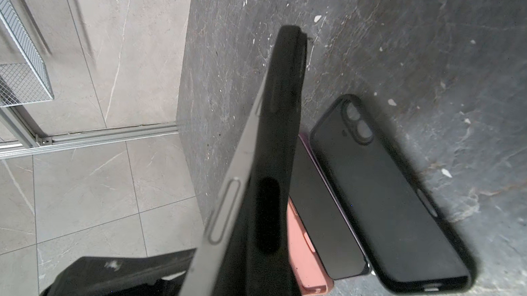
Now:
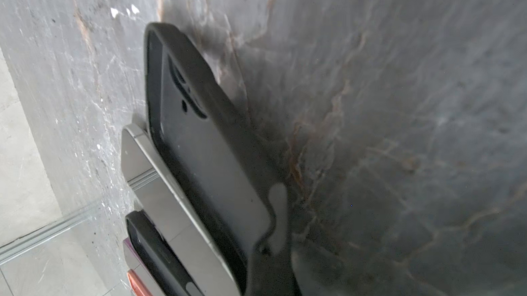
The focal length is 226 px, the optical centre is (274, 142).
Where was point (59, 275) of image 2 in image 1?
[161, 167]
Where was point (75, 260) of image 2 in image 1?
[174, 161]
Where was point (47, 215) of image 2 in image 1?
[165, 114]
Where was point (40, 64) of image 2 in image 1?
out of view
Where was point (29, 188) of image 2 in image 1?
[163, 84]
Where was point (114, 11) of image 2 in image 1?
out of view
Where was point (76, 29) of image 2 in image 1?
out of view
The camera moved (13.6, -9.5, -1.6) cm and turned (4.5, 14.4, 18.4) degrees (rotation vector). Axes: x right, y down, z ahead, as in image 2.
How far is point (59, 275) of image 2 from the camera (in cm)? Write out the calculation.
Match in image 1: (161, 167)
Lens distortion: small, but non-square pixels can throw off triangulation
Depth by eye ≈ 74.0 cm
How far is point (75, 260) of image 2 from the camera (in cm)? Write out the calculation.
Match in image 1: (174, 161)
Lens distortion: small, but non-square pixels can throw off triangulation
Depth by eye ≈ 78.0 cm
